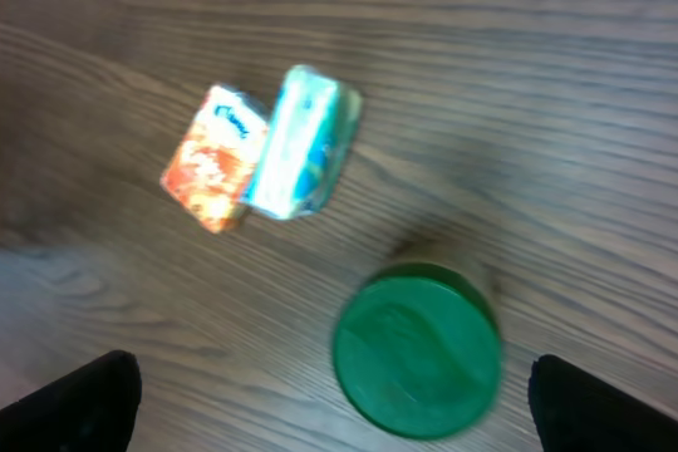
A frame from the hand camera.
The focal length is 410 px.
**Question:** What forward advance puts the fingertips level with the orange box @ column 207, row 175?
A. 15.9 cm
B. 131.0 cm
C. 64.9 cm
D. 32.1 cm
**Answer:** A

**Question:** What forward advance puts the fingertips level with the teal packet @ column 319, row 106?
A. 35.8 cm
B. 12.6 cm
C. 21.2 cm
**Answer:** B

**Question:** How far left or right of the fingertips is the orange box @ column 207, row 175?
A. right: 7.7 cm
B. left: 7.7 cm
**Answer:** B

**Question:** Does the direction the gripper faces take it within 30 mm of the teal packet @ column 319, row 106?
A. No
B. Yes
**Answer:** A

